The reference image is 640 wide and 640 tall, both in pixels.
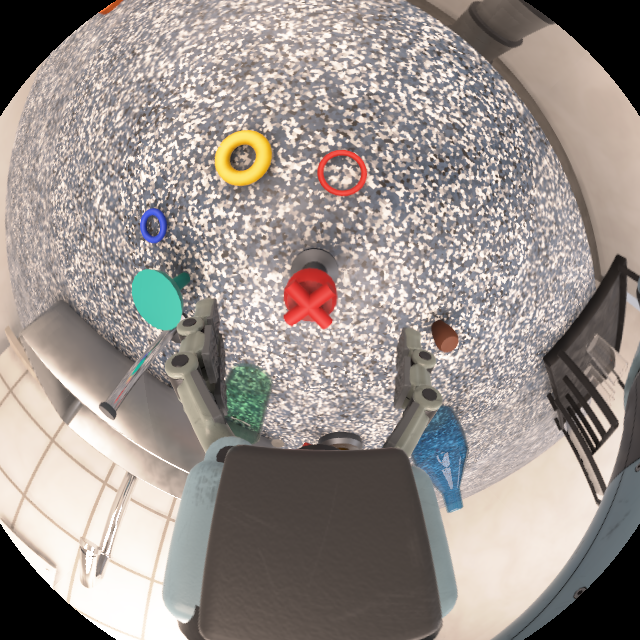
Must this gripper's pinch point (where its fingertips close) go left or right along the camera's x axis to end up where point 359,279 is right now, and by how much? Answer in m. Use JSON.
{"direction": "right", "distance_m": 0.049}

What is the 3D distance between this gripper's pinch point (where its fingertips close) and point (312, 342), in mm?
149

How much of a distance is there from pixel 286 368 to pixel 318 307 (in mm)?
172

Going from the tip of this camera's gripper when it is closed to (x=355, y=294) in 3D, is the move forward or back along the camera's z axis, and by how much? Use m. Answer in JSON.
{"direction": "forward", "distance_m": 0.110}

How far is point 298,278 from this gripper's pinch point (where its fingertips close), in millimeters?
50

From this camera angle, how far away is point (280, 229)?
0.220 m

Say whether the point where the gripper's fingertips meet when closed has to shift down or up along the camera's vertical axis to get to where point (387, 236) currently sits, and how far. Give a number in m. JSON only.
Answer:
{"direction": "up", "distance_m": 0.096}

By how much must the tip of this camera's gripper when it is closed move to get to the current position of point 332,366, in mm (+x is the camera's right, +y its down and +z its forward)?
(23, 56, 168)

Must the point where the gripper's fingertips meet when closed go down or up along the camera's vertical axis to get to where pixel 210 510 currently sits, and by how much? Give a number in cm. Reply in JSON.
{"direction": "down", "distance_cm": 3.4}

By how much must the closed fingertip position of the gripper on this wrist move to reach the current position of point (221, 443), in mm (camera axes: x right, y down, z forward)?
(-22, 26, -92)

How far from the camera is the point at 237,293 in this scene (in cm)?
26.0

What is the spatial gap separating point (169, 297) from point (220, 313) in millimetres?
87

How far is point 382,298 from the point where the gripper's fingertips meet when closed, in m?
0.140

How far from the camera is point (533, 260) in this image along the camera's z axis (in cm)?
21.3

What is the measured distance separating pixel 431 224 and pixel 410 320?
0.393 ft

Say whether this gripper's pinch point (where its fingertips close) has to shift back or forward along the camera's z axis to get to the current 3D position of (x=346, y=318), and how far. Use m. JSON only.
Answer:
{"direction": "forward", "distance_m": 0.127}

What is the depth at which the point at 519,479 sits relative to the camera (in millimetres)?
944

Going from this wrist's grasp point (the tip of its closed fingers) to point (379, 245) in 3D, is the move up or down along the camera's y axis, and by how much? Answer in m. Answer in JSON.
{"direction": "up", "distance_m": 0.087}

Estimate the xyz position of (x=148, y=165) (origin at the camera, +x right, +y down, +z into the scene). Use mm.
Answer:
(-204, -184, 172)

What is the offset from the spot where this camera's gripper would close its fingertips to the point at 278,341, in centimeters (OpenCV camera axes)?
(-4.8, 1.9, 14.9)
